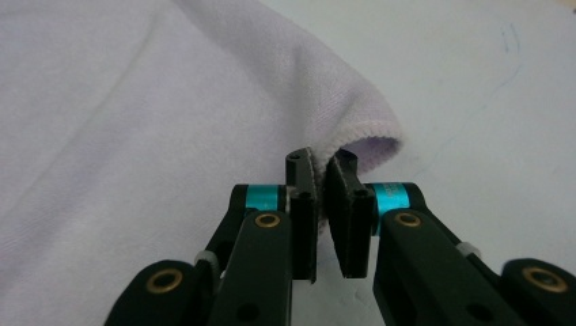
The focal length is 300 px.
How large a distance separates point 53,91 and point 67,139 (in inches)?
1.62

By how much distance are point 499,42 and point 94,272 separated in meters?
0.216

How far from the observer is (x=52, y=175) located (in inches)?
5.61

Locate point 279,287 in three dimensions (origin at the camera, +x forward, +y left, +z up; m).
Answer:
(0.052, 0.001, -0.022)

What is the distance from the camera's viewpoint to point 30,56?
189 mm

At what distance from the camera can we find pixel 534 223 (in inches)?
4.27

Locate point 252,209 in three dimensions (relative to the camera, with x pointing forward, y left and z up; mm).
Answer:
(82, 10, -13)

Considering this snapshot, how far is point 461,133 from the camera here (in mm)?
129

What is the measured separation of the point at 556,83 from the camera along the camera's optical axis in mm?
135

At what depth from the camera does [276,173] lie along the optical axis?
120 millimetres

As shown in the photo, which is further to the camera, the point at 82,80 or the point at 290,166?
the point at 82,80

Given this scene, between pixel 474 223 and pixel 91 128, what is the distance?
0.183m

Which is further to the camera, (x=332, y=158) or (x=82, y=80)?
(x=82, y=80)

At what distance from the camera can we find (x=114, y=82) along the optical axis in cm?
16.8

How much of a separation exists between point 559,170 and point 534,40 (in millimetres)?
74

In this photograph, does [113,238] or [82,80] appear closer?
[113,238]

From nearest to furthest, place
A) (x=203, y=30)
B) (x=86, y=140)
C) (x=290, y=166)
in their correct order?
(x=290, y=166)
(x=86, y=140)
(x=203, y=30)

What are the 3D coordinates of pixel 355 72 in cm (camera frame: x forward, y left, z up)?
(12.4, -2.8, 3.8)

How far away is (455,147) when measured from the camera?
0.415ft

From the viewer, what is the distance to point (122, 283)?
11.5 cm

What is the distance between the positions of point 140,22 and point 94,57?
3.7 centimetres

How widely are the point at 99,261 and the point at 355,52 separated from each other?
0.510 ft

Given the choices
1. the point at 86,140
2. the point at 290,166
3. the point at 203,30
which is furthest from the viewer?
the point at 203,30
